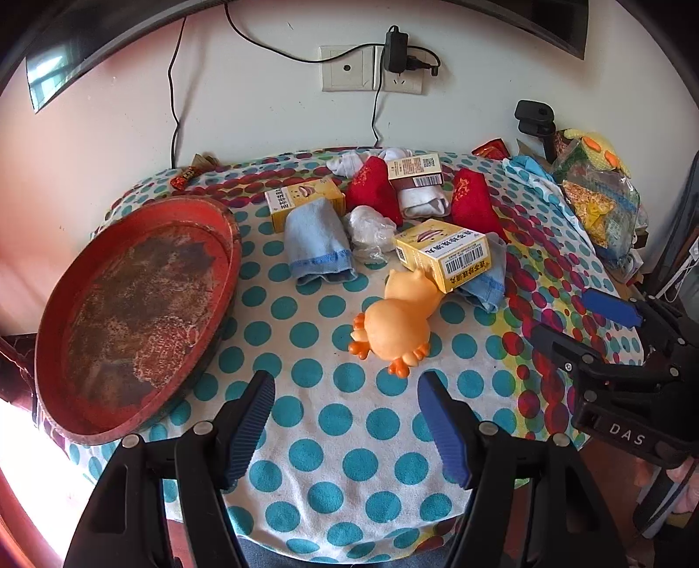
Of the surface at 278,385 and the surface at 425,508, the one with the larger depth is the surface at 278,385.
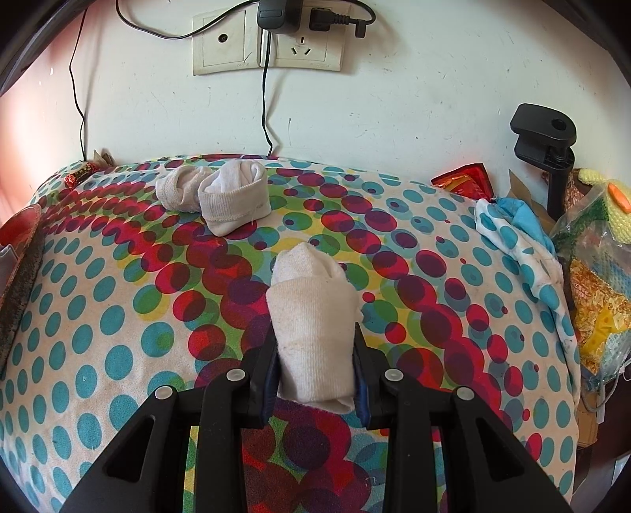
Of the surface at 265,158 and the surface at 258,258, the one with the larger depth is the surface at 265,158.
